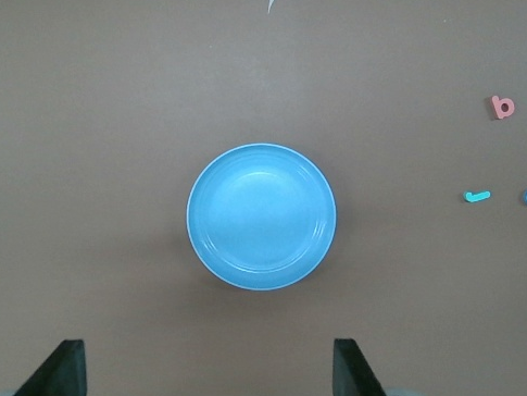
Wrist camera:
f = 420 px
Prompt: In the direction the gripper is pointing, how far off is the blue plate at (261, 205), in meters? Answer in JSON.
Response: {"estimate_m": 0.410}

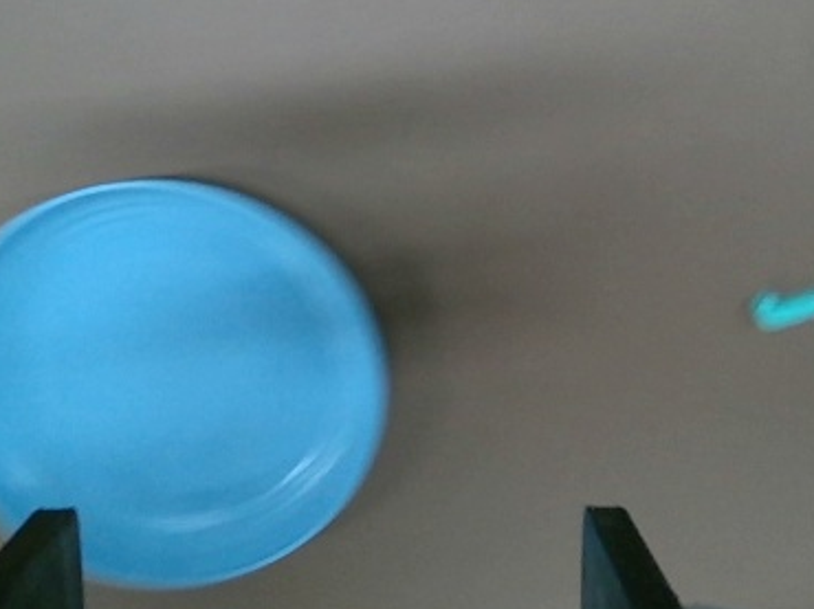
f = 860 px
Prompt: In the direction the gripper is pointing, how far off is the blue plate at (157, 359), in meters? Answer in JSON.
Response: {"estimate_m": 0.227}

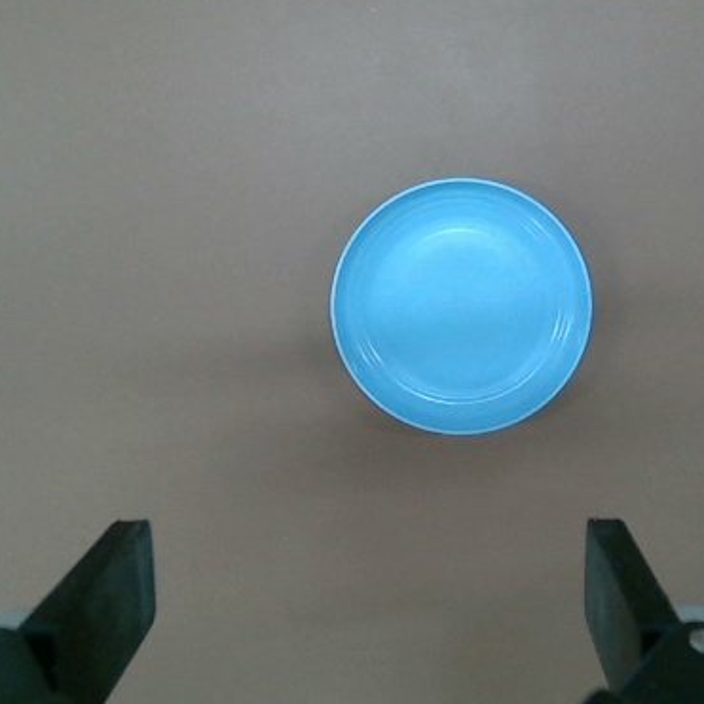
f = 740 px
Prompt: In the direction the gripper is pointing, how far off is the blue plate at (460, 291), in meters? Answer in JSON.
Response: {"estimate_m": 0.410}

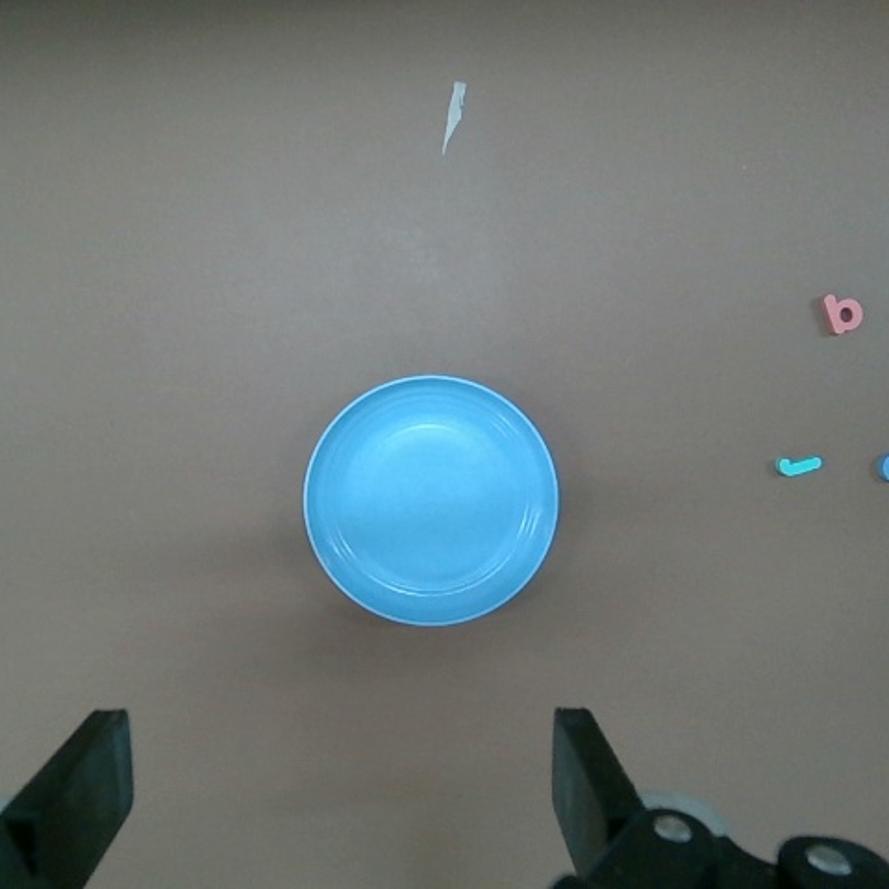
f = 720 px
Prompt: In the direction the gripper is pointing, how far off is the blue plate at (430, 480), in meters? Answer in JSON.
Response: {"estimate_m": 0.410}

